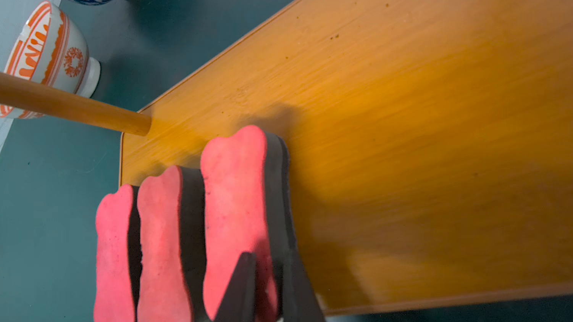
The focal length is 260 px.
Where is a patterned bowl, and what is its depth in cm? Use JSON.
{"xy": [51, 60], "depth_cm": 22.2}
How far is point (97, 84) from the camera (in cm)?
28.2
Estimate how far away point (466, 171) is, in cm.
8.4
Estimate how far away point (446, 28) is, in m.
0.099
